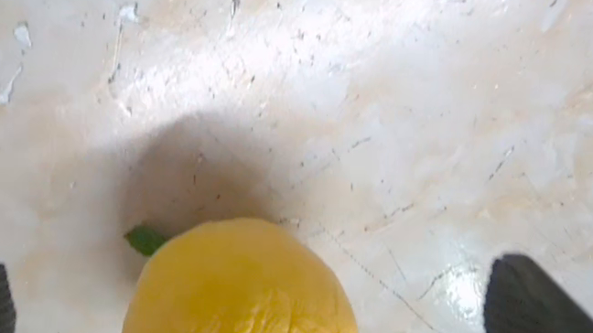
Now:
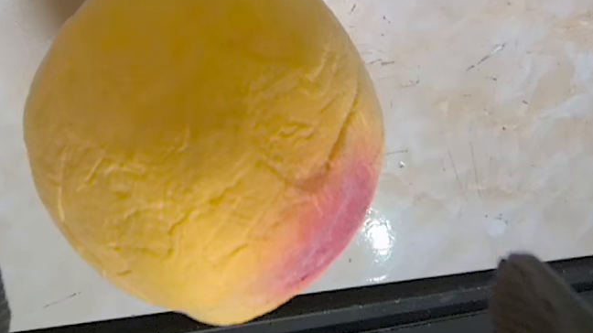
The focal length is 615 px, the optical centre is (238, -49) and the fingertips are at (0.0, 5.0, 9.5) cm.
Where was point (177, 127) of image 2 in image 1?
out of view
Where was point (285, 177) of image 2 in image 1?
out of view
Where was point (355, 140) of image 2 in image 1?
out of view
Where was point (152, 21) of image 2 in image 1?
[150, 331]
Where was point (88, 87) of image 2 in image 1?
out of view
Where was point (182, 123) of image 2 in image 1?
out of view
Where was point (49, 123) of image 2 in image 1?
out of view
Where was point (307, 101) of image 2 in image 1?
out of view
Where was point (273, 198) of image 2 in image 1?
out of view
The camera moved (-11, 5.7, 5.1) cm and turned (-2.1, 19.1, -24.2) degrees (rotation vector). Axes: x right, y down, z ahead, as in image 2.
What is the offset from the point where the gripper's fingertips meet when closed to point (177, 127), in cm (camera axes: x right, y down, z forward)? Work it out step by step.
Same point in image 1: out of view, so can't triangulate
Estimated depth ≈ 10.6 cm
Right of the camera ≈ -1.0 cm
Down from the camera ≈ 2.8 cm
From the fingertips = (right, down, depth) − fingertips = (-1.0, 2.8, 10.6) − (0.0, 5.0, 9.5) = (-1.0, -2.2, 1.1) cm
Between the fingers? no
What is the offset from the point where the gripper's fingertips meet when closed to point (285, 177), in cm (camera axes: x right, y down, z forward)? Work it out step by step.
Same point in image 1: out of view, so can't triangulate
Estimated depth ≈ 10.7 cm
Right of the camera ≈ 0.8 cm
Down from the camera ≈ 3.7 cm
From the fingertips = (right, down, depth) − fingertips = (0.8, 3.7, 10.7) − (0.0, 5.0, 9.5) = (0.8, -1.3, 1.2) cm
Between the fingers? no
